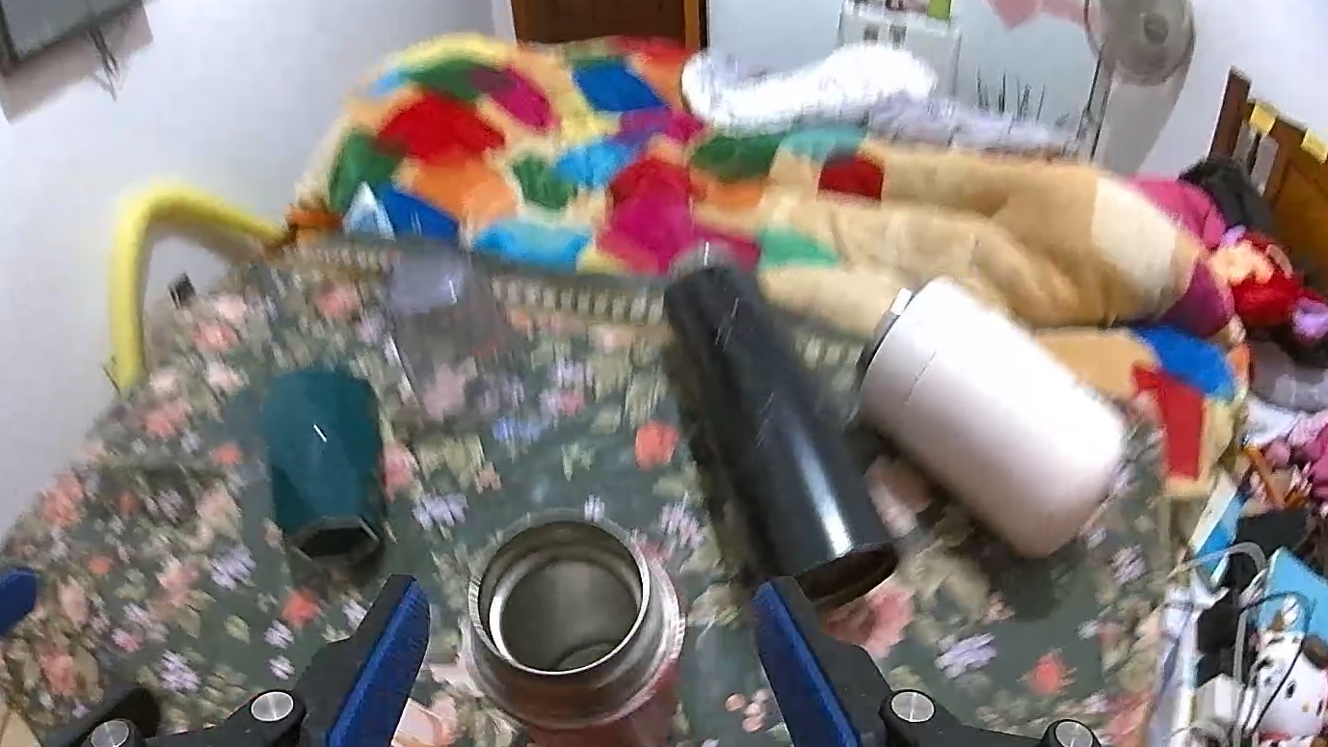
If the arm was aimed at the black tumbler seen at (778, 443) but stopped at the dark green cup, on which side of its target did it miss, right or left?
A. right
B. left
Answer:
B.
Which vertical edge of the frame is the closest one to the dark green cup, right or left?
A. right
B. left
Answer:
B.
